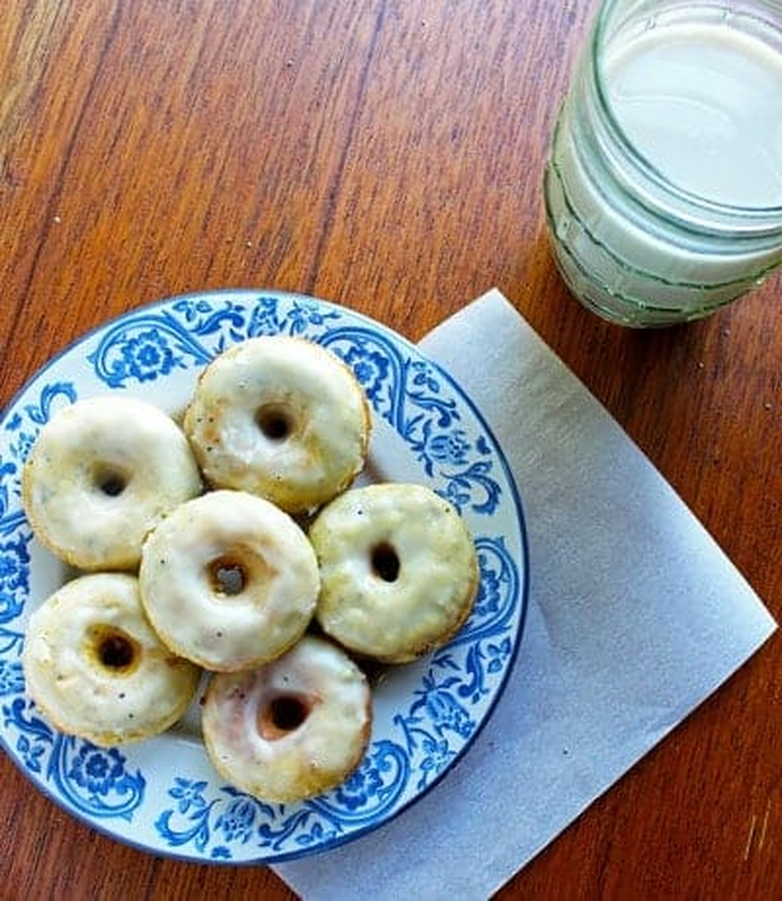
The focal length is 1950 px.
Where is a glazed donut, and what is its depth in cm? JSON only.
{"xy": [280, 423], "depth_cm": 68.4}
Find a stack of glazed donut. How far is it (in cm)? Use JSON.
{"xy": [235, 567], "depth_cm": 67.5}
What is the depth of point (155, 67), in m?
0.740
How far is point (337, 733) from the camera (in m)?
0.664
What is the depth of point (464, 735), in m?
0.679
